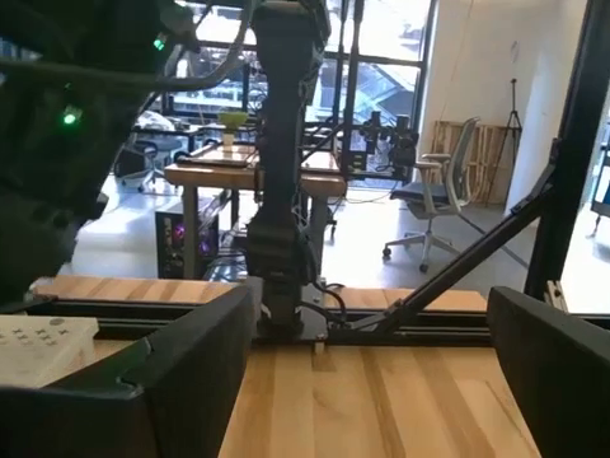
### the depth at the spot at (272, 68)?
46.3 centimeters.

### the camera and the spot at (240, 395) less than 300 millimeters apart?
Nope.

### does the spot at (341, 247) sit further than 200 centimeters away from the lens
Yep.

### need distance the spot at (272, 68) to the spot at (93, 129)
27.5 centimeters.

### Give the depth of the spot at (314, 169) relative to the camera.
183.8 centimeters.

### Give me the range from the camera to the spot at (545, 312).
8.3 centimeters.

